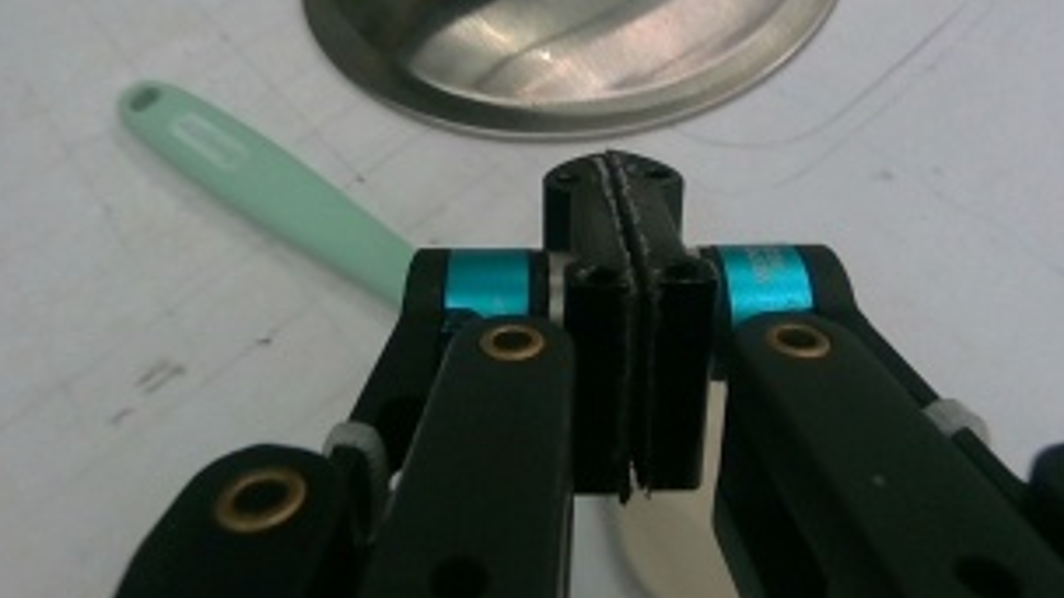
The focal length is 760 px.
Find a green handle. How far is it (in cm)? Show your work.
Location: (232, 162)
Endpoints: (250, 215), (288, 157)
Apparent size = √((288 - 250)² + (215 - 157)²) = 69 px
Actual size ≈ 1.6 cm
Distance from the camera = focal length × actual size / apparent size = 760 × 1.6 / 69 = 17.6 cm
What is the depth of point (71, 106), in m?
0.191
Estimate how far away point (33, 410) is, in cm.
14.3
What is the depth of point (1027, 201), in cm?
14.7
